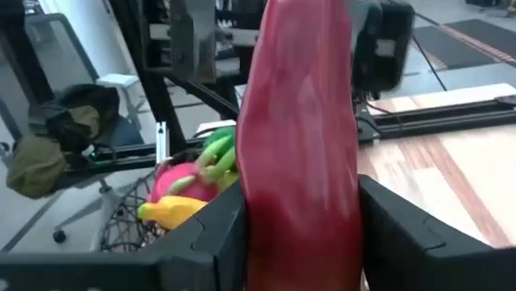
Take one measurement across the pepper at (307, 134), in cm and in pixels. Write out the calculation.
Real size: about 3.6 cm
Endpoints: (237, 137), (356, 133)
Size in the image = sqrt((356 - 237)^2 + (137 - 133)^2) = 119 px
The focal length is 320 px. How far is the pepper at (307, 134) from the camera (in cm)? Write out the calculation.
Depth = focal length * real size / size in the image = 320 * 3.6 / 119 = 9.7 cm
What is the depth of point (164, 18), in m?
0.219
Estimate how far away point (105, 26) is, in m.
4.647
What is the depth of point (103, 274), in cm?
3.6
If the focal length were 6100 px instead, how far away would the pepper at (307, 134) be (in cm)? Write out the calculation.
Depth = focal length * real size / size in the image = 6100 * 3.6 / 119 = 184.5 cm
